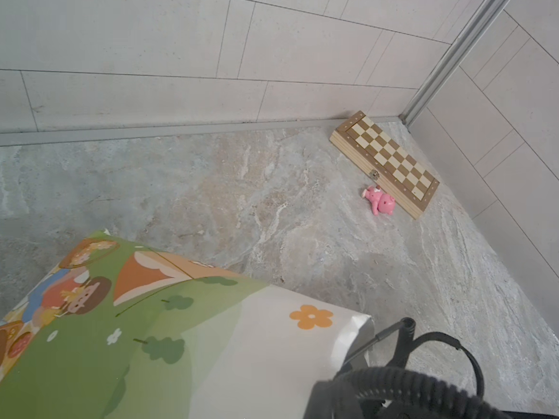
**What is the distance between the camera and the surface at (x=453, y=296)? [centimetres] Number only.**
54.9

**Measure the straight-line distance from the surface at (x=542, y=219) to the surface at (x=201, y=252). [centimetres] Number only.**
71.7

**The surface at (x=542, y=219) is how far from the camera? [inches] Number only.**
25.1

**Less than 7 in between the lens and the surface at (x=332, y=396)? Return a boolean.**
true

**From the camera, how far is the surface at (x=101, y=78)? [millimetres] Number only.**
468

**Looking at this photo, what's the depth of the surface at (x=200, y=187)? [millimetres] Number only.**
503

